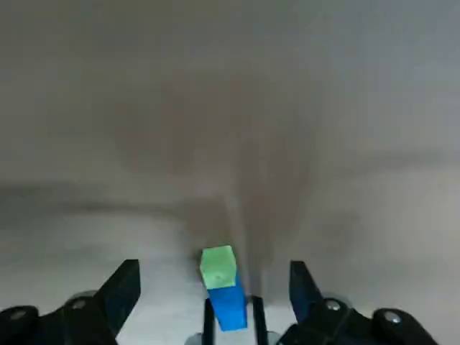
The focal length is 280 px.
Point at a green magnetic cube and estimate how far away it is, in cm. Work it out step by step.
Pixel: (218, 266)
Endpoints: (215, 247), (221, 287)
Apparent size = √((221 - 215)² + (287 - 247)²) = 40 px
Actual size ≈ 2.5 cm
Distance = focal length · actual size / apparent size = 280 · 2.5 / 40 = 17.5 cm
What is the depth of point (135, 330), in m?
0.22
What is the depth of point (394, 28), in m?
0.14
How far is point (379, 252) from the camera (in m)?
0.19
